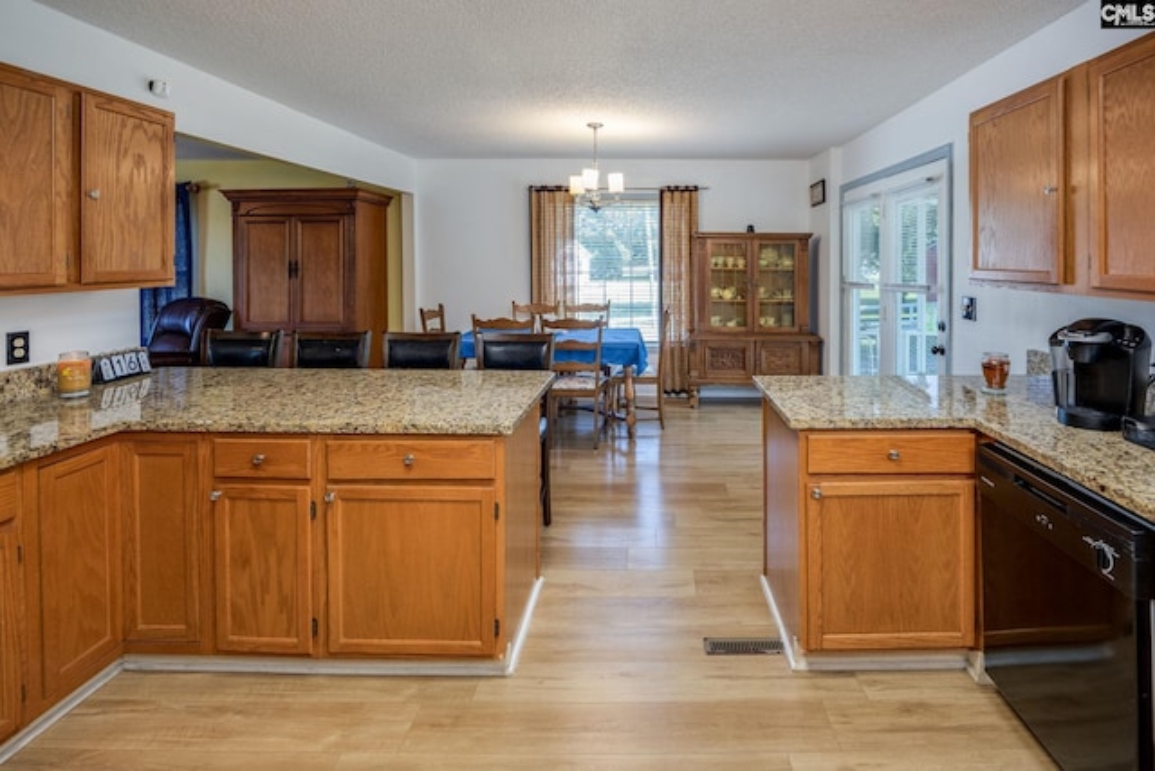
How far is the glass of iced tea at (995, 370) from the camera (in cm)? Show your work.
Edges: (995, 352), (995, 392)
True size ≈ 14.3 cm
Apparent size = 392 − 352 = 40 px
Focal length ≈ 840 px
Depth = focal length × true size ÷ apparent size = 840 × 14.3 ÷ 40 = 300.3 cm
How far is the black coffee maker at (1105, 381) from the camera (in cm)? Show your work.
Edges: (1099, 317), (1100, 430)
True size ≈ 31.8 cm
Apparent size = √((1100 − 1099)² + (430 − 317)²) = 113 px
Depth = focal length × true size ÷ apparent size = 840 × 31.8 ÷ 113 = 236.4 cm
